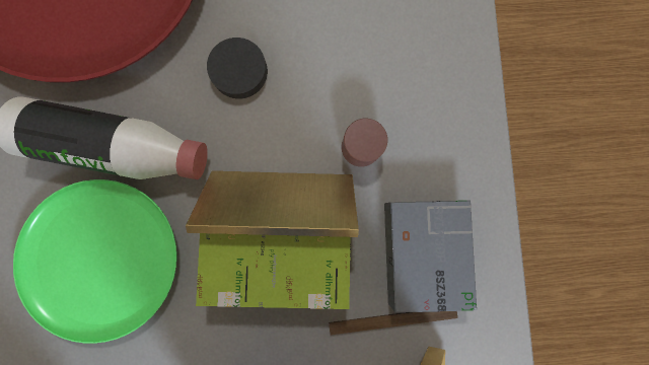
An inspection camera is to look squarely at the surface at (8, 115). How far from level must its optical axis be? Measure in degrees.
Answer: 78
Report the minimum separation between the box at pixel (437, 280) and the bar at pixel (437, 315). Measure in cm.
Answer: 0.3
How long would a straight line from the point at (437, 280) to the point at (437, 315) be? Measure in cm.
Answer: 4.3
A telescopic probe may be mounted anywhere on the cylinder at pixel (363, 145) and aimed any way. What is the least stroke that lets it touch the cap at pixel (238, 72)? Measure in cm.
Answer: 8.4
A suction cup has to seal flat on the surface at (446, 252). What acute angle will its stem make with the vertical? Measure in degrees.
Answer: 0
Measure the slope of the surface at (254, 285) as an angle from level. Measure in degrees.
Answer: 0
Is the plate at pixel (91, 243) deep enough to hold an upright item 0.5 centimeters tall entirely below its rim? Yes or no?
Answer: Yes.
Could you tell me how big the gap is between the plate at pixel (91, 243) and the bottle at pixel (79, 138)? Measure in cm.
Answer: 0.7
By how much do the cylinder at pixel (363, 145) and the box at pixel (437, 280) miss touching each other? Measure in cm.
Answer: 3.5
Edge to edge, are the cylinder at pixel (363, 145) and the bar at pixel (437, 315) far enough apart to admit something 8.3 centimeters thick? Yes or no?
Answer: Yes.
